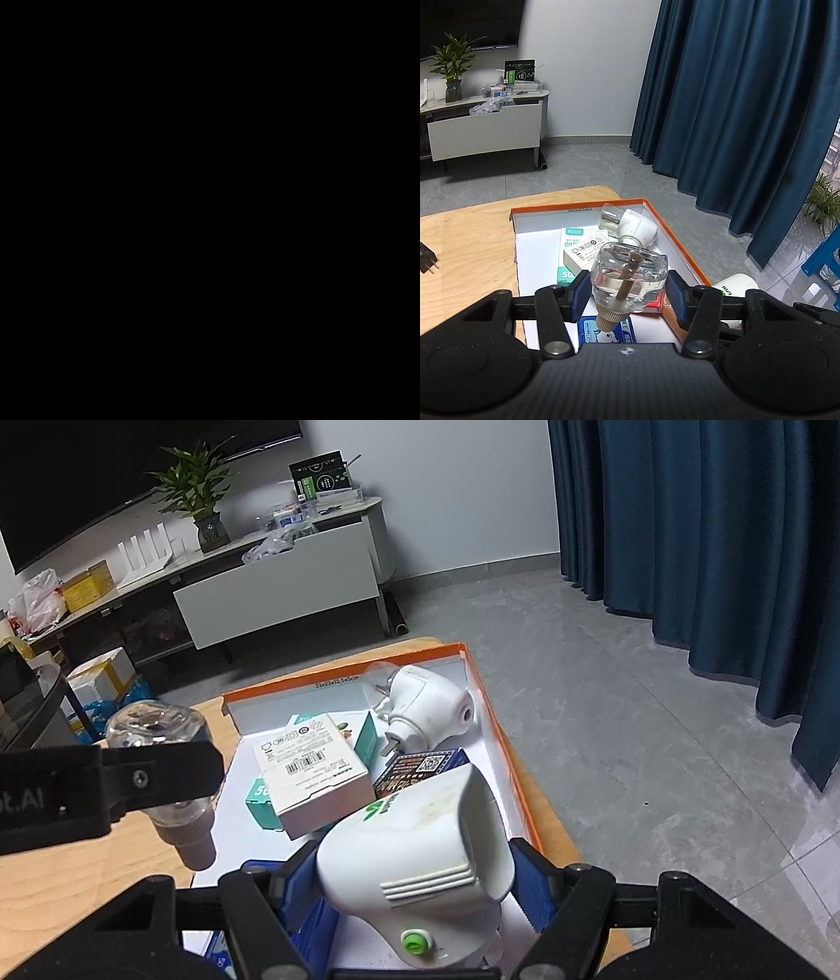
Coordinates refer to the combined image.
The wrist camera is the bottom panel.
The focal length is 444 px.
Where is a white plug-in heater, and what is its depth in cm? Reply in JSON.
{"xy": [417, 861], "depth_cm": 10.3}
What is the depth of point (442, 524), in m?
1.59
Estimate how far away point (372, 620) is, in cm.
157.7
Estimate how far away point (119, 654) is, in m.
1.25
